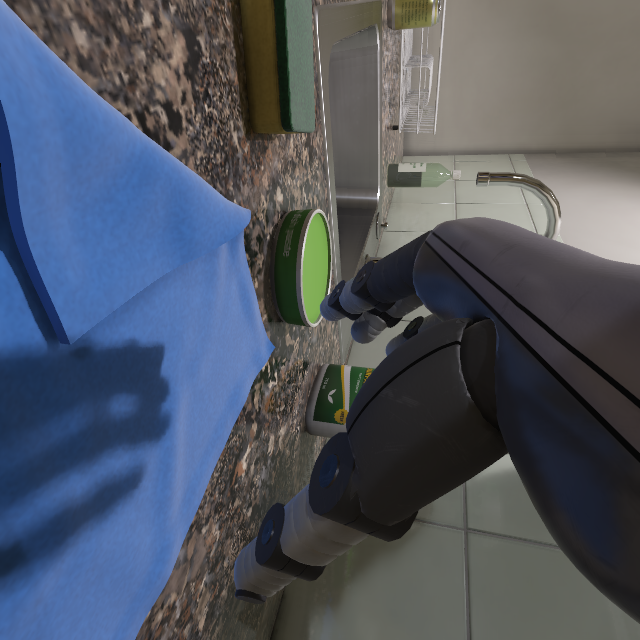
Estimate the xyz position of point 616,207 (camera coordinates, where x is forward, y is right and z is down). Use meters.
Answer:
(1.153, 0.847, -0.321)

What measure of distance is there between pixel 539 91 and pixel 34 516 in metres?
1.81

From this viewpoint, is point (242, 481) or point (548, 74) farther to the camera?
point (548, 74)

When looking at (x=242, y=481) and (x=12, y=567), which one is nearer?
(x=12, y=567)

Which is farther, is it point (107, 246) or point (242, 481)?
point (242, 481)

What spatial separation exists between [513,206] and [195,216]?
48.32 inches

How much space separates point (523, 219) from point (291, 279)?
102.5 cm

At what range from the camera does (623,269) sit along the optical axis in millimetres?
62

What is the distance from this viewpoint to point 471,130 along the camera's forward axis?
1.57m

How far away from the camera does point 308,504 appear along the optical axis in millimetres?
104

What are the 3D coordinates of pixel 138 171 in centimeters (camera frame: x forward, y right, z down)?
(16.3, -7.3, -6.0)

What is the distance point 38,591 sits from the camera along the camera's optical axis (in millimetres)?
146

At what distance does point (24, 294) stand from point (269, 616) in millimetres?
437

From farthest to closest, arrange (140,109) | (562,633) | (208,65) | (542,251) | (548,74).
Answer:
(548,74) → (562,633) → (208,65) → (140,109) → (542,251)

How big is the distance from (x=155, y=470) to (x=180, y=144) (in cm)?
17.1

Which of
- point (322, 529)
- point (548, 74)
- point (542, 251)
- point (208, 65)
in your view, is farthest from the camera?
point (548, 74)

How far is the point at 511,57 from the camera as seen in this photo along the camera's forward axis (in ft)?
4.61

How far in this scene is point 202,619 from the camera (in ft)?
0.92

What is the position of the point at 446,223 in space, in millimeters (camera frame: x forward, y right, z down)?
(116, 36, -28)

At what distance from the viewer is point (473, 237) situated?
97 millimetres

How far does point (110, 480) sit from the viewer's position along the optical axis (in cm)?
17.8

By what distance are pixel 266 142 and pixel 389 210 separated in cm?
100.1

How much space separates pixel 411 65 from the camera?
3.915 feet
